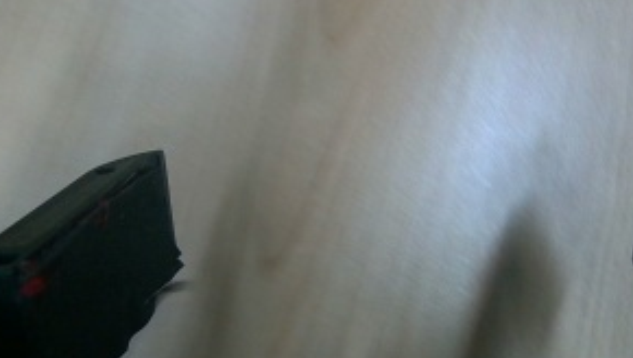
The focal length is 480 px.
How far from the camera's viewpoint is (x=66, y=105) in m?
0.121

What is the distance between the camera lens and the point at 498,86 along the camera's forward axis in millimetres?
122

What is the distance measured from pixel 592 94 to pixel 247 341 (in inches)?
4.30

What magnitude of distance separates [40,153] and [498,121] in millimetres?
114

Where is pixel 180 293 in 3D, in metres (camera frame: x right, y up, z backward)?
(-0.031, -0.026, -0.113)

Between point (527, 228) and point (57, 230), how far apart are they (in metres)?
0.101

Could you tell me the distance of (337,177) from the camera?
118 mm

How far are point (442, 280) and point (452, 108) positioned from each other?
44 millimetres

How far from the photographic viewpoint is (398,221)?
0.116 metres

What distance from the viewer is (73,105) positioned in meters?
0.121

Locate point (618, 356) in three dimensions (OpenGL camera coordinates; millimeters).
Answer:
(74, -43, -110)

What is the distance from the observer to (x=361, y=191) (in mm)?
117

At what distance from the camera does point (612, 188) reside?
117 millimetres

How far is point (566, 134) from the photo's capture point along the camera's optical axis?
120 millimetres

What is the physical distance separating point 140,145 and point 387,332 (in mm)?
74

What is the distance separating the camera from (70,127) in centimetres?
12.0

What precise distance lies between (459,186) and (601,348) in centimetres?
5.2

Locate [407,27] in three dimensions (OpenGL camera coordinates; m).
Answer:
(0.025, 0.041, -0.125)
